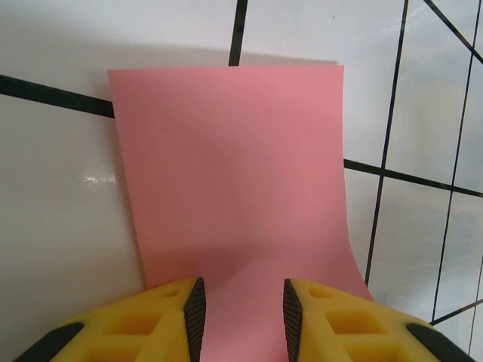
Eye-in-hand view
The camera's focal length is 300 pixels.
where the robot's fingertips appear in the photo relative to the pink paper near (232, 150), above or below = below
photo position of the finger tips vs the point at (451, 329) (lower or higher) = higher
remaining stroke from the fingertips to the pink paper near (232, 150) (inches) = 0.8
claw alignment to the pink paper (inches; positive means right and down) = [-0.2, -1.5]
